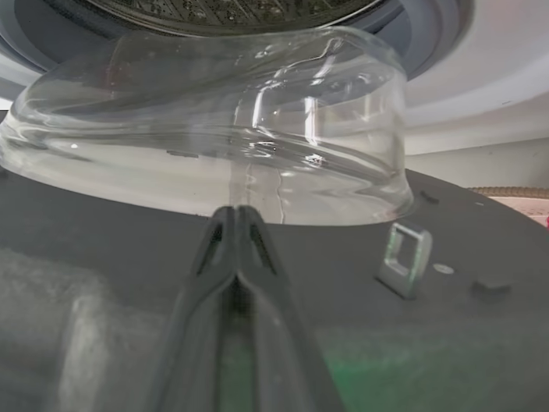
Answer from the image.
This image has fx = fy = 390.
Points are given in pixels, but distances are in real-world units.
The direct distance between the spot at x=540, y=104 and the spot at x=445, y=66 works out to 10.0 centimeters.
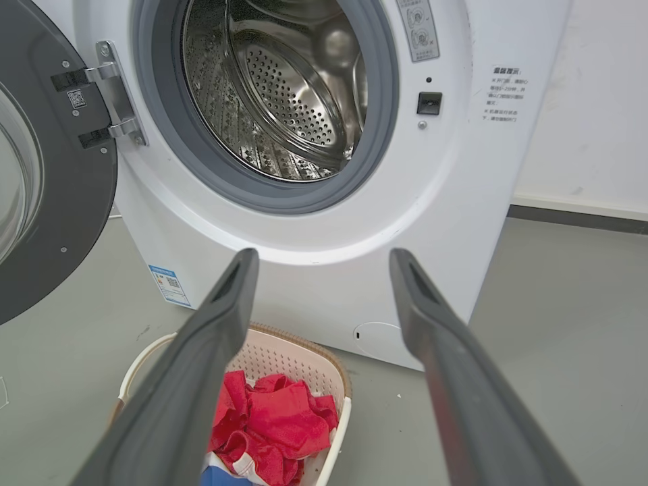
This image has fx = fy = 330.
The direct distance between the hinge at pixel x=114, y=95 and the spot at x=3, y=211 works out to 20.3 centimeters.
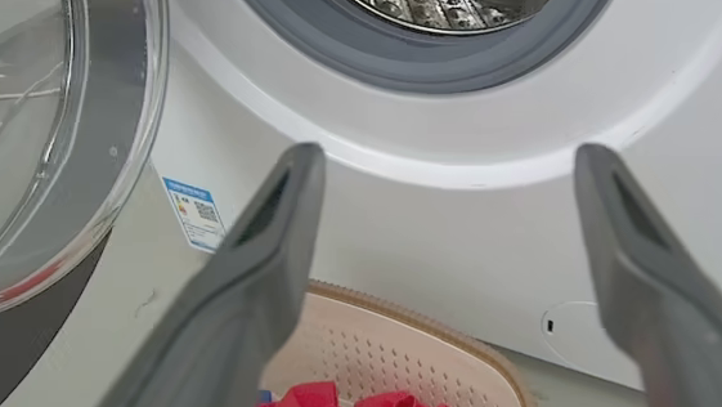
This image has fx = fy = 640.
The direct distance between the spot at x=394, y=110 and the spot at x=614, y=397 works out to 36.8 centimeters.
